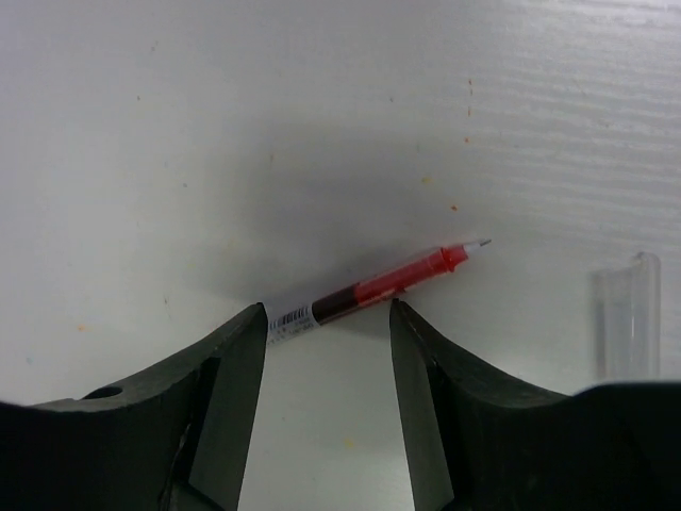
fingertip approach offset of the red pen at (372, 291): 0.005 metres.
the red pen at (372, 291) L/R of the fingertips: Right.
